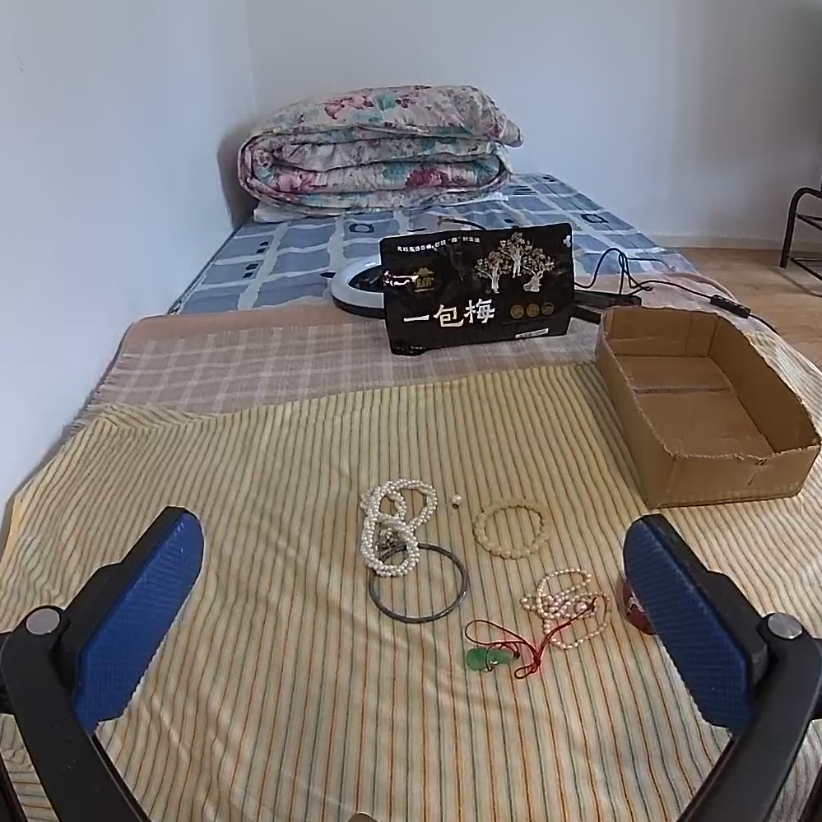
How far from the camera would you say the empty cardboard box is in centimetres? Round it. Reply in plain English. Close to 48 centimetres.
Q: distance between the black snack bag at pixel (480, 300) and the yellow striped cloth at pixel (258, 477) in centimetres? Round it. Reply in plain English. Approximately 33 centimetres.
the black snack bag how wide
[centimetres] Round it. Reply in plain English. Something like 14 centimetres.
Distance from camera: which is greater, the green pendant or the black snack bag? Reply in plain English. The black snack bag, it's more distant.
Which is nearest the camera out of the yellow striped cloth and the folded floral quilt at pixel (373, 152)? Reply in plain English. The yellow striped cloth is closer to the camera.
